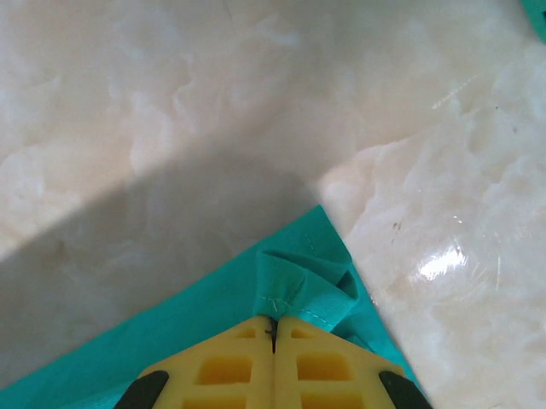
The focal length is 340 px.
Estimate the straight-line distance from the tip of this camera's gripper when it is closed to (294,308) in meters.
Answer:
0.01

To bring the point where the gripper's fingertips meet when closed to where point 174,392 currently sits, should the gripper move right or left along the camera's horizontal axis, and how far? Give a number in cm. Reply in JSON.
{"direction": "left", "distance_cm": 1.8}

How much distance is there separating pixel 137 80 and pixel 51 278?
11.0 centimetres

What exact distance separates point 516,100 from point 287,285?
11.9 centimetres

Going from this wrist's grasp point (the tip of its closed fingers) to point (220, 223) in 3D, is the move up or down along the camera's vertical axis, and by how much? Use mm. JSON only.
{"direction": "up", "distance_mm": 28}

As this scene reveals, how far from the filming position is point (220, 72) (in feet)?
0.45

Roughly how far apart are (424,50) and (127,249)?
15.8 cm

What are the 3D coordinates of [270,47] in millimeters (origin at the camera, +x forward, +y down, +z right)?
(134, -65, -1)

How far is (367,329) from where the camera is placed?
0.543ft

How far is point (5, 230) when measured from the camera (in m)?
0.17

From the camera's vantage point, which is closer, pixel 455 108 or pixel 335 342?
pixel 335 342

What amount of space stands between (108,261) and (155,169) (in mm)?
54

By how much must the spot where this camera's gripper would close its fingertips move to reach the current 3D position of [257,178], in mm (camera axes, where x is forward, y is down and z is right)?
(56, -49, -8)

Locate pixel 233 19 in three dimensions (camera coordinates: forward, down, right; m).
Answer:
(0.132, -0.075, -0.016)

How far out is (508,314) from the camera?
161mm

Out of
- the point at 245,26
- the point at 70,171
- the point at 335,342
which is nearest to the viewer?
the point at 335,342

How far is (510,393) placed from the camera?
17.3cm

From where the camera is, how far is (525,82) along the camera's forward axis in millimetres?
132

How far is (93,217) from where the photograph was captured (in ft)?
0.53

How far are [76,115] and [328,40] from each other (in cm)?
11.3

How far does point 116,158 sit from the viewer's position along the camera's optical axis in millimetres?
151

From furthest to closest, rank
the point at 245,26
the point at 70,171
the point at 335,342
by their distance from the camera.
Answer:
the point at 70,171, the point at 245,26, the point at 335,342

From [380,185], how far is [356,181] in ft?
0.04

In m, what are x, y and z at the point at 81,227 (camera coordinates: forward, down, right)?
(0.162, 0.009, -0.093)

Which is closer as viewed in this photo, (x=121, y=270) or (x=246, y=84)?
(x=246, y=84)

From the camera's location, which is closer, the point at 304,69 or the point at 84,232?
the point at 304,69

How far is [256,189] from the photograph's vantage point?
15.1cm
